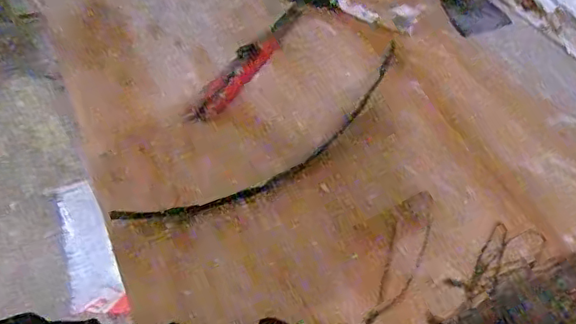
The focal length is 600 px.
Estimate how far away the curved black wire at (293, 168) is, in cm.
50.8
